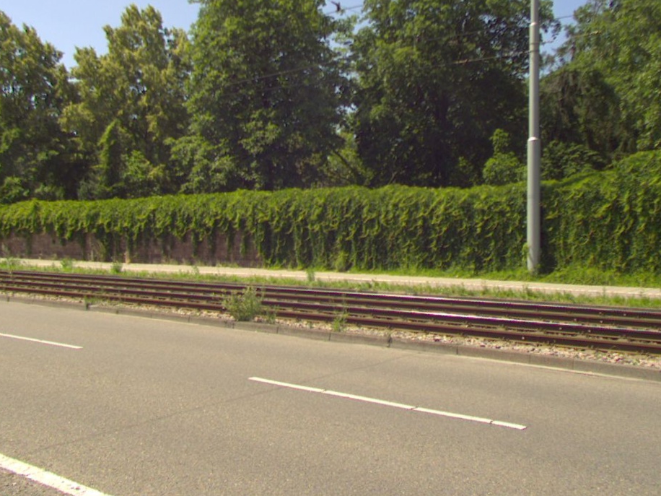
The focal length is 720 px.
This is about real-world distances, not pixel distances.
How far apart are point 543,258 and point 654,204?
3.28 m

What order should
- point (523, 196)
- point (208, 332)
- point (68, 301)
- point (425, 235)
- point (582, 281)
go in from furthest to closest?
1. point (425, 235)
2. point (523, 196)
3. point (582, 281)
4. point (68, 301)
5. point (208, 332)

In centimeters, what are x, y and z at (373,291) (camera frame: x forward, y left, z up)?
(1871, -106, -107)

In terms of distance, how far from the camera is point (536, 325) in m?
12.1

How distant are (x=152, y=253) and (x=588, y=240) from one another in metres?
18.7

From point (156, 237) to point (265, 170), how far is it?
5608mm

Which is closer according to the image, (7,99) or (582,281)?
(582,281)

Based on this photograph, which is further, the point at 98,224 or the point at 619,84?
the point at 619,84

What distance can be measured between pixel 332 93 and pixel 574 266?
15.0 meters

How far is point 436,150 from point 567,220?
13308mm

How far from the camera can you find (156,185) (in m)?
44.2

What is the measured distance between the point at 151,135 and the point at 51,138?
6760mm

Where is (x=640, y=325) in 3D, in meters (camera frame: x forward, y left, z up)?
(12.70, -5.19, -1.27)

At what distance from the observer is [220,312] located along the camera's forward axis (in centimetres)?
1407

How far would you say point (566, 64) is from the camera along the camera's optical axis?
1569 inches

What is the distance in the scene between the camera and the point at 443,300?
56.0 feet

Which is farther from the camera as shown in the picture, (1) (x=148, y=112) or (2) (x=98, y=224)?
(1) (x=148, y=112)

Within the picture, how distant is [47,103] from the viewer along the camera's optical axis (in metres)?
45.6

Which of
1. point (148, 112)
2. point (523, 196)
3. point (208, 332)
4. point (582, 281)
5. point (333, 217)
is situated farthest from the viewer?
point (148, 112)

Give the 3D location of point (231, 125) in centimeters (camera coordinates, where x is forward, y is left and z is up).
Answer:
(3163, 446, 528)

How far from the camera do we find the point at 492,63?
107 feet

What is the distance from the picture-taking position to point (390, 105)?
32.4 metres

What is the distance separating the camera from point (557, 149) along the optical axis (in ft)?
133
